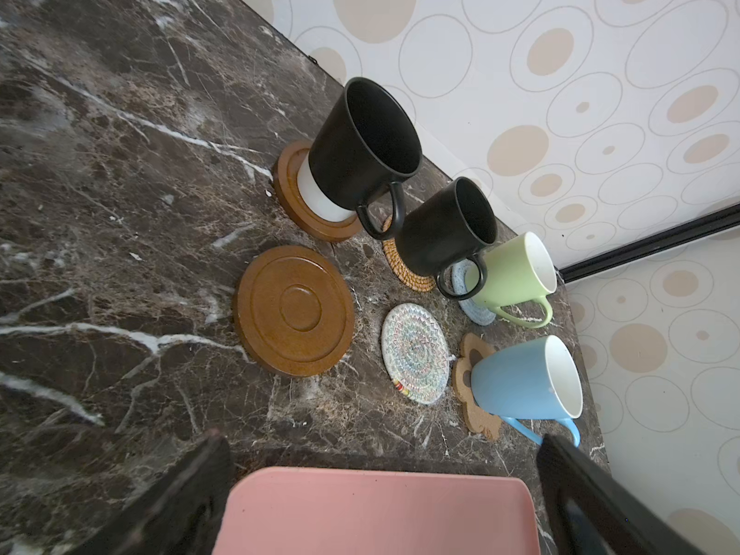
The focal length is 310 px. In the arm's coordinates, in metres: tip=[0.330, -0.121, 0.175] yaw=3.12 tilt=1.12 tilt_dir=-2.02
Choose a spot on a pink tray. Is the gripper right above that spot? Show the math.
Pink tray: at (295, 511)
Going straight down, the gripper lands at: (216, 459)
Offset right in the image ≈ 0.060 m
Offset up in the image ≈ -0.031 m
Image right, in the arm's axes = (cos(yaw), sin(yaw)) = (cos(3.12), sin(3.12)) = (-1.000, 0.022)
Image up, in the arm's axes = (-sin(yaw), cos(yaw)) = (-0.022, -1.000)
Move = offset right · image right + offset up · image up = 0.060 · (-1.000, 0.022) + (-0.031) · (-0.022, -1.000) = (-0.059, 0.032) m
Target = tip + move = (0.330, -0.121) + (-0.059, 0.032) = (0.271, -0.089) m
Length of the move = √((-0.059)² + 0.032²) = 0.067 m
Lined up (within 0.02 m)? 0.067 ≥ 0.02, so no
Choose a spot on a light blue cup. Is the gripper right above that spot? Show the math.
Light blue cup: at (524, 382)
Going straight down, the gripper lands at: (216, 459)
Offset right in the image ≈ 0.271 m
Offset up in the image ≈ 0.067 m
Image right, in the arm's axes = (cos(yaw), sin(yaw)) = (cos(3.12), sin(3.12)) = (-1.000, 0.022)
Image up, in the arm's axes = (-sin(yaw), cos(yaw)) = (-0.022, -1.000)
Move = offset right · image right + offset up · image up = 0.271 · (-1.000, 0.022) + 0.067 · (-0.022, -1.000) = (-0.272, -0.061) m
Target = tip + move = (0.330, -0.121) + (-0.272, -0.061) = (0.058, -0.182) m
Length of the move = √((-0.272)² + (-0.061)²) = 0.279 m
Lined up (within 0.02 m)? 0.279 ≥ 0.02, so no
